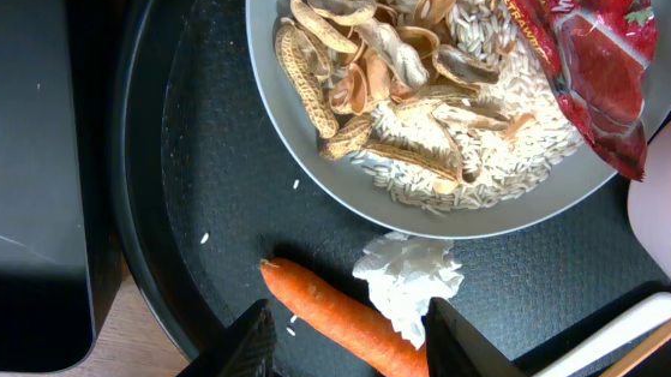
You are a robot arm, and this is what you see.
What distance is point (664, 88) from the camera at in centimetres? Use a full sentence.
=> The depth of point (664, 88) is 16.1 cm.
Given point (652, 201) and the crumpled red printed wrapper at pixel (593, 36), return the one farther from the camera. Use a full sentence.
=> Comparing how far point (652, 201) and the crumpled red printed wrapper at pixel (593, 36) are from the camera, the farther is point (652, 201).
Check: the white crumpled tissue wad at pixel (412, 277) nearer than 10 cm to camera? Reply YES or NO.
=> NO
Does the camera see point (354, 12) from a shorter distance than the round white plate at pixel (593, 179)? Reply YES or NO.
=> YES
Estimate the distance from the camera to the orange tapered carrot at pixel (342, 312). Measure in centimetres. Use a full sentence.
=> Relative to the camera, the orange tapered carrot at pixel (342, 312) sits at a depth of 19.8 cm.
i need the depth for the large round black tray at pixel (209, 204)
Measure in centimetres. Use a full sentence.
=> The z-distance from the camera to the large round black tray at pixel (209, 204) is 19.4 cm.
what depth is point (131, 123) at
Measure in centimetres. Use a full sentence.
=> Looking through the camera, point (131, 123) is about 16.4 cm away.
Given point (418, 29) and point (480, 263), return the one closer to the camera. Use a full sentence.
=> From the camera's viewpoint, the closer of point (418, 29) and point (480, 263) is point (418, 29).
